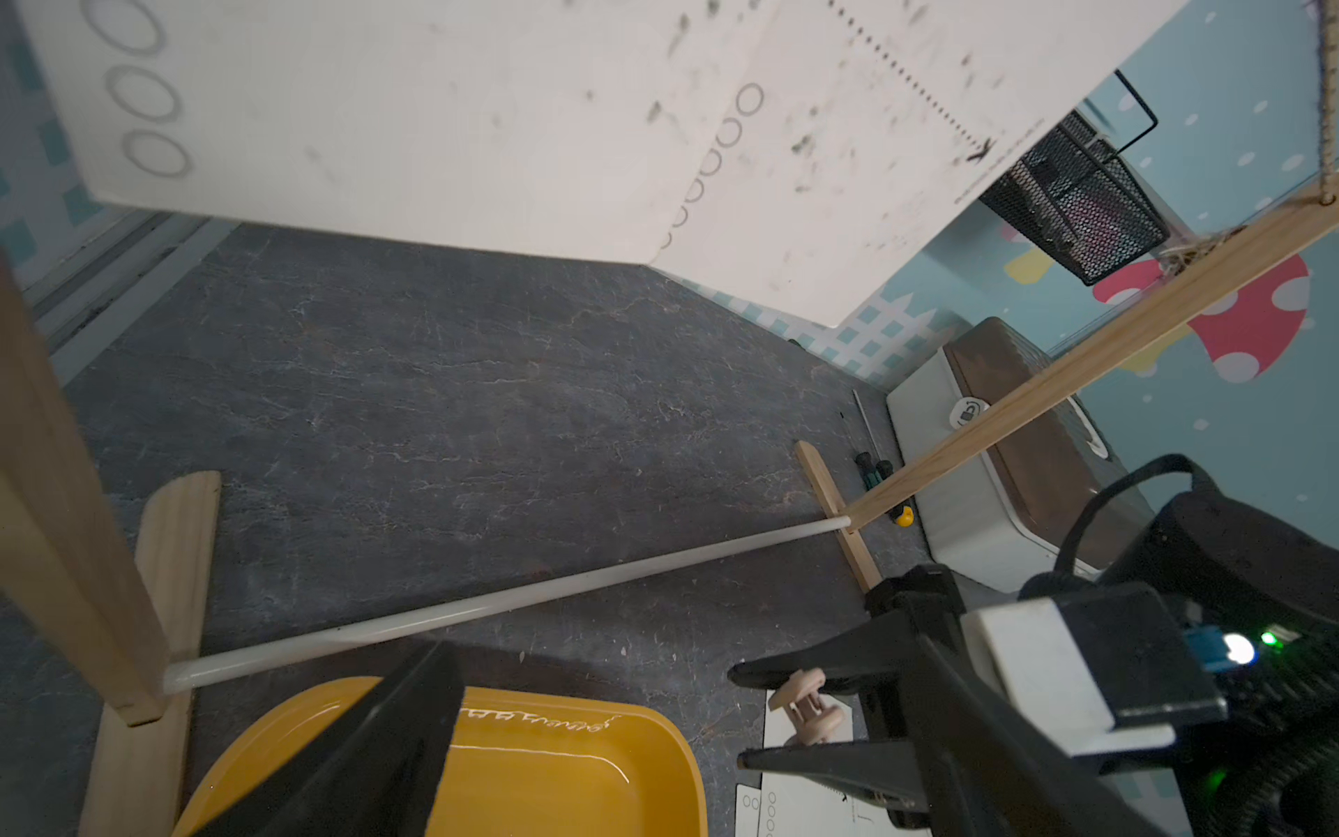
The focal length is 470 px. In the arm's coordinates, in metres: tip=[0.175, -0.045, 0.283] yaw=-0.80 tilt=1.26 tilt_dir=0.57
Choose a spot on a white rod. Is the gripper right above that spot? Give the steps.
White rod: pixel (188, 675)
Where the gripper would land: (429, 790)
Offset right in the image ~ -0.131 m
Offset up in the image ~ 0.039 m
Image right, in the arm's axes = (cos(yaw), sin(yaw)) = (cos(-0.80), sin(-0.80)) = (0.697, -0.717)
Image up, in the arm's axes = (-sin(yaw), cos(yaw)) = (0.717, 0.697)
Move = offset right * image right + offset up * image up = -0.131 * (0.697, -0.717) + 0.039 * (0.717, 0.697) = (-0.063, 0.121) m
Target = tip + move = (0.175, -0.045) + (-0.063, 0.121) = (0.112, 0.076) m
Length of the move = sqrt((-0.063)**2 + 0.121**2) = 0.136 m
Lined up (within 0.02 m)? 0.136 >= 0.02, so no
